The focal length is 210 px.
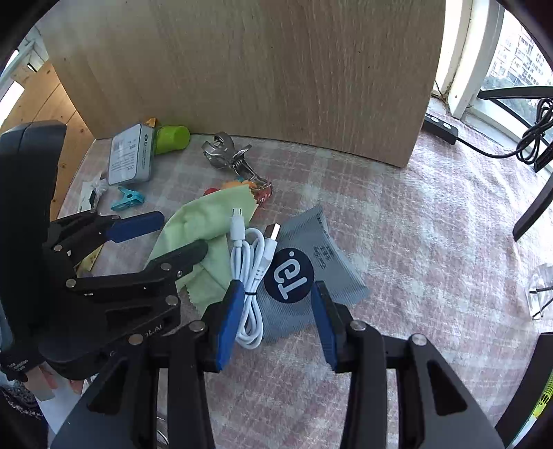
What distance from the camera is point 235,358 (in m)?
0.13

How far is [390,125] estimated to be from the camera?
122 mm

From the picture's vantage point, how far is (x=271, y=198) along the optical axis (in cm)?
16.6

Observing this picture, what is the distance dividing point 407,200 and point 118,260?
11.19 inches

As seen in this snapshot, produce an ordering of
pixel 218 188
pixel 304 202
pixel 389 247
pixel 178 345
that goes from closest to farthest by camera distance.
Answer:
pixel 178 345
pixel 389 247
pixel 304 202
pixel 218 188

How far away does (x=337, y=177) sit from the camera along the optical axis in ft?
0.52

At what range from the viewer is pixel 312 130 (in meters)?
0.16

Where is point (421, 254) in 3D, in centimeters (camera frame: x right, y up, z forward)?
(10.4, -1.7, 12.8)

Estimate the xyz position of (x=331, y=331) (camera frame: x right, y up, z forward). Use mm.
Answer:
(22, -40, 76)

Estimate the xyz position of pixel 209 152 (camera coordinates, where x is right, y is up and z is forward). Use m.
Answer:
(-0.057, 0.066, 0.166)

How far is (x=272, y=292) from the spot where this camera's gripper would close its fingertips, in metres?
0.01

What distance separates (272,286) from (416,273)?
0.10 metres

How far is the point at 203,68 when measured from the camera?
0.13 m

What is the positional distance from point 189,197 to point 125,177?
0.299 feet

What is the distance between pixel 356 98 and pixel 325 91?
2.2 centimetres

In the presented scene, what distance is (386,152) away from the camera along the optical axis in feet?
0.47

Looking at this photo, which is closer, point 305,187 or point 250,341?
point 250,341

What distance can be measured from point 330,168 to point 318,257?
0.08 meters

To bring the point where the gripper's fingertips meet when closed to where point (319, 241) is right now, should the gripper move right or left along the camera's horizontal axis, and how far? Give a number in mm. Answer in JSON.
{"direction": "right", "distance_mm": 26}

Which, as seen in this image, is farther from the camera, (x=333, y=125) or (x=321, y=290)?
(x=333, y=125)

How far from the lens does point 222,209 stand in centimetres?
14.8

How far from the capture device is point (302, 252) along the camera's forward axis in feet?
0.45

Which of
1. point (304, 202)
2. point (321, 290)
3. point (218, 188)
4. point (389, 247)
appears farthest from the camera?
point (218, 188)

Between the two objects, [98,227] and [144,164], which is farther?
[144,164]

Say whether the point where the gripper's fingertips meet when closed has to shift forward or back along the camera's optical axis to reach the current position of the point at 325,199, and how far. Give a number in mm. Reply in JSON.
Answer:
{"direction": "forward", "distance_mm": 27}

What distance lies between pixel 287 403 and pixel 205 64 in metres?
0.27

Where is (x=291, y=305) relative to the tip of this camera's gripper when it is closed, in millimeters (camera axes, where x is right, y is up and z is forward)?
(8, -13, 5)
